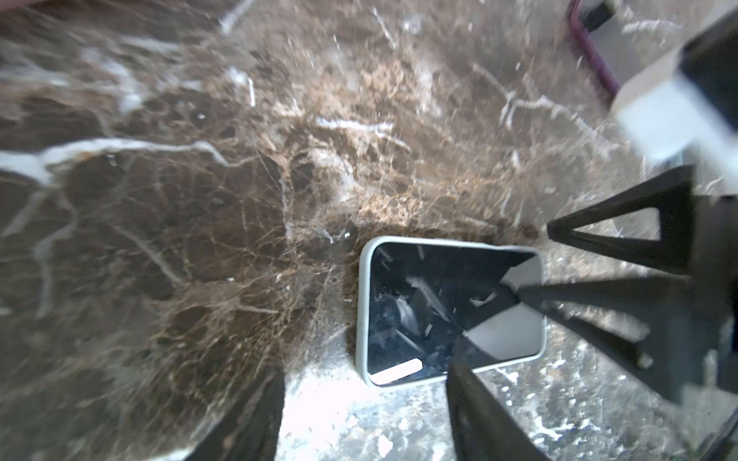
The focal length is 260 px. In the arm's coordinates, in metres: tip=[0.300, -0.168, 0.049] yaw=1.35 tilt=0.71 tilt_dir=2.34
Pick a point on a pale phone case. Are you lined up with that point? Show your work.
Pale phone case: pixel (361, 302)
Where the gripper would land, going straight down: (328, 347)
Gap right in the picture ≈ 0.015 m
Gap up in the picture ≈ 0.021 m
Picture right, in the arm's axes = (cos(yaw), sin(yaw)) = (cos(1.35), sin(1.35)) = (0.219, 0.976)
Picture up, in the arm's axes = (-sin(yaw), cos(yaw)) = (-0.976, 0.219)
Move = gap right * picture right + gap up * picture up = 0.015 * (0.219, 0.976) + 0.021 * (-0.976, 0.219) = (-0.017, 0.019) m
Target = tip + move = (0.300, -0.168) + (-0.017, 0.019) = (0.283, -0.149) m
Distance to move = sqrt((-0.017)^2 + 0.019^2) = 0.025 m
Lined up (within 0.02 m)? 0.025 >= 0.02, so no
